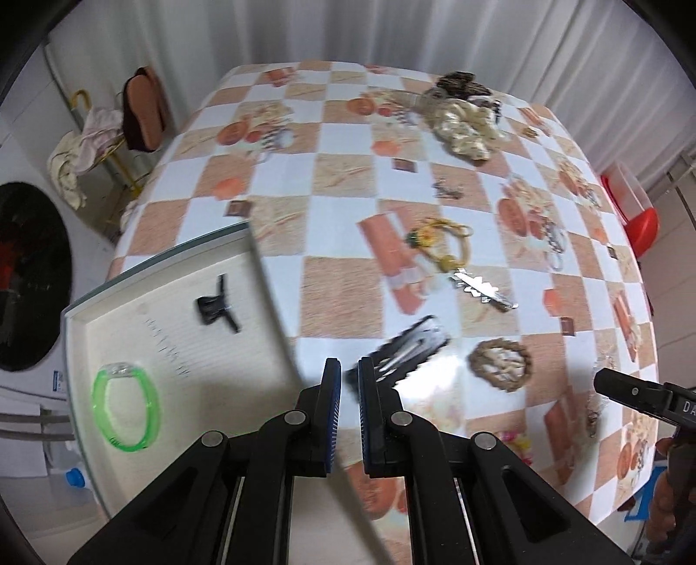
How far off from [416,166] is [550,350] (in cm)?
27.8

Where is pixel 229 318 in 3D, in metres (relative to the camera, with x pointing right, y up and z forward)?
(-0.102, -0.018, 0.209)

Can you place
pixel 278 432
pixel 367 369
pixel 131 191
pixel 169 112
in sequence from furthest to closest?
pixel 131 191 > pixel 169 112 > pixel 367 369 > pixel 278 432

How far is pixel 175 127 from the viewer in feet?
1.982

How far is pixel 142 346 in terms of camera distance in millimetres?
190

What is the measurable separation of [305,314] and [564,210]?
1.465 feet

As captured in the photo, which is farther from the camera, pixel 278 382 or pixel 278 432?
pixel 278 382

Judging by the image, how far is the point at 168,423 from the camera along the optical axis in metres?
0.171

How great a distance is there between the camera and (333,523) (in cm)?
16.3

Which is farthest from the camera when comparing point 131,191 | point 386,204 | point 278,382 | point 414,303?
point 131,191

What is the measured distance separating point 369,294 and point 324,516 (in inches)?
7.90

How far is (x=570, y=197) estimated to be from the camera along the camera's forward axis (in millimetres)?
349

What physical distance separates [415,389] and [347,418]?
0.204 feet

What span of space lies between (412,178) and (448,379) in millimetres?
232

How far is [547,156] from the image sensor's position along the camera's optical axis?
38.7 centimetres

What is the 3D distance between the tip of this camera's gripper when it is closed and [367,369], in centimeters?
2.2

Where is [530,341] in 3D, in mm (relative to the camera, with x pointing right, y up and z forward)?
(195, -48, 242)

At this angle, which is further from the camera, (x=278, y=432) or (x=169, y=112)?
(x=169, y=112)

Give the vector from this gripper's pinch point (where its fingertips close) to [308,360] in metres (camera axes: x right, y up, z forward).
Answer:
(-0.035, -0.017, 0.084)

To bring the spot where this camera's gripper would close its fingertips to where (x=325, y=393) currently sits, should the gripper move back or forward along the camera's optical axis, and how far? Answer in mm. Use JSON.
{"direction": "back", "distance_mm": 36}

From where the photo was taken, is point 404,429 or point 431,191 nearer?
point 404,429

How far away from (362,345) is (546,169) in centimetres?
48.1

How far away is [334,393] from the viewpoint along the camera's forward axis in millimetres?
96

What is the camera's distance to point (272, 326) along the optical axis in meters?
0.215

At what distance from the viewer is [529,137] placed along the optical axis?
1.327ft

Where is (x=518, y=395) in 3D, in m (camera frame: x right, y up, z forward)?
(0.169, -0.100, 0.220)

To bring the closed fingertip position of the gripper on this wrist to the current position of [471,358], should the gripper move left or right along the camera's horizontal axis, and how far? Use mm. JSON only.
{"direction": "right", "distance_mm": 113}
